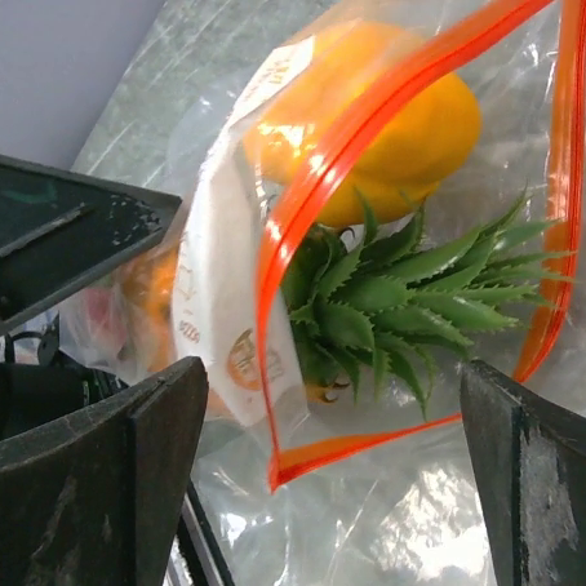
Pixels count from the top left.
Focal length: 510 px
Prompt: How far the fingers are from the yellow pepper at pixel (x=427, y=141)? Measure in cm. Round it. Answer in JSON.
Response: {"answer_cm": 8}

